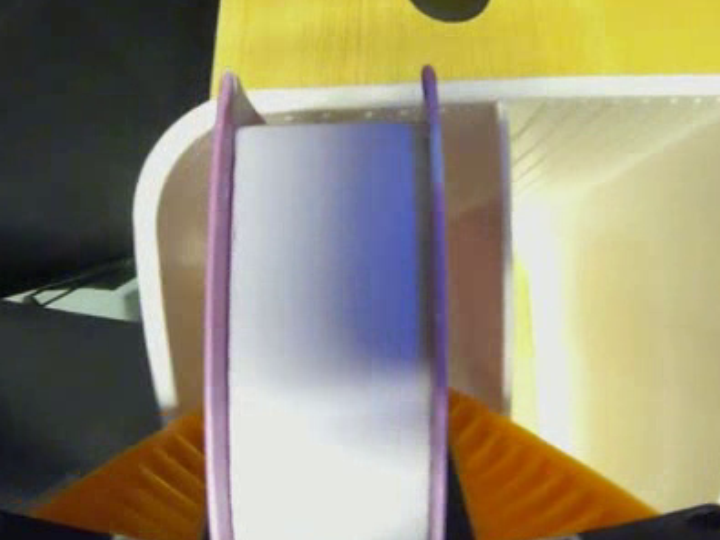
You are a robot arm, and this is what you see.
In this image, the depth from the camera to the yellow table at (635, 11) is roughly 13.8 inches.
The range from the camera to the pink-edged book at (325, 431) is 3.6 inches.
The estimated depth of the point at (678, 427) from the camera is 8.4 inches.
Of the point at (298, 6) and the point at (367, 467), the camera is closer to the point at (367, 467).
